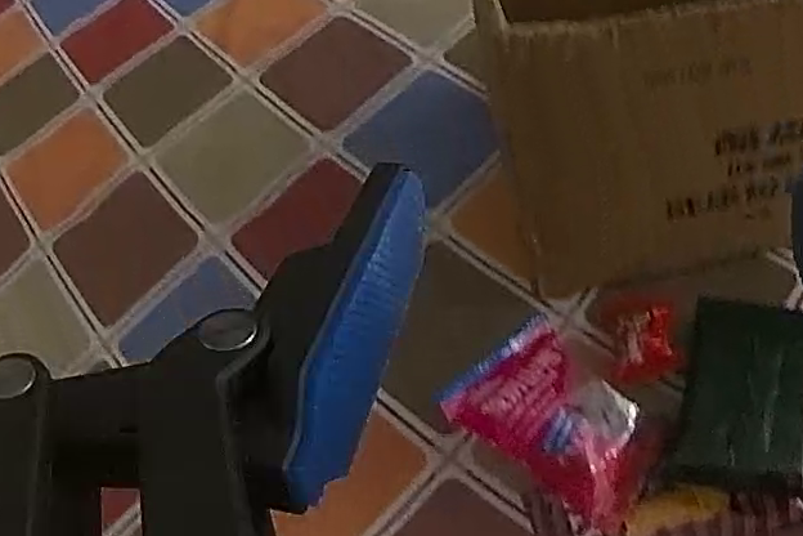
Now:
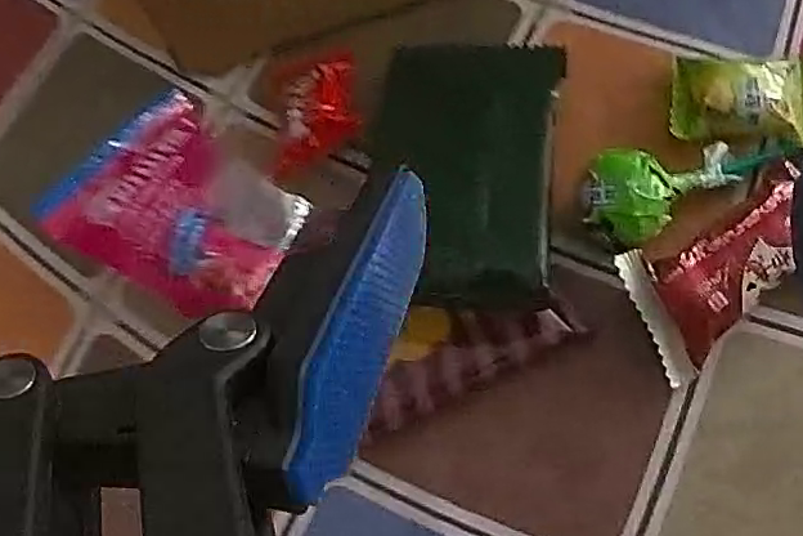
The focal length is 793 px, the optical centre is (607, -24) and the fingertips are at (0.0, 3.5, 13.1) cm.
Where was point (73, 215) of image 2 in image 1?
[469, 406]
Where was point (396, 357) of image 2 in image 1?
[684, 518]
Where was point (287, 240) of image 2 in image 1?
[626, 435]
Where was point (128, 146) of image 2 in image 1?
[512, 357]
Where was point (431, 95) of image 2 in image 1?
[731, 341]
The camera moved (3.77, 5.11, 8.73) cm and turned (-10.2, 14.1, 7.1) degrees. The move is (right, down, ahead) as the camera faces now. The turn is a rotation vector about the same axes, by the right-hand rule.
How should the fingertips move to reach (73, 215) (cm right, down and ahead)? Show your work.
Same point in image 1: (469, 406)
Lens distortion: too large to triangulate
Depth ≈ 15.1 cm
Right of the camera ≈ -12.7 cm
Down from the camera ≈ 5.7 cm
Offset = (right, down, depth) - fingertips = (-12.7, 5.7, 15.1) - (0.0, 3.5, 13.1) = (-12.7, 2.2, 2.0) cm
Between the fingers? no
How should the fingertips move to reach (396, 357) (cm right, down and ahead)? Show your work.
Same point in image 1: (684, 518)
Lens distortion: too large to triangulate
Depth ≈ 16.5 cm
Right of the camera ≈ -4.9 cm
Down from the camera ≈ 8.9 cm
Offset = (right, down, depth) - fingertips = (-4.9, 8.9, 16.5) - (0.0, 3.5, 13.1) = (-4.9, 5.4, 3.4) cm
Between the fingers? no
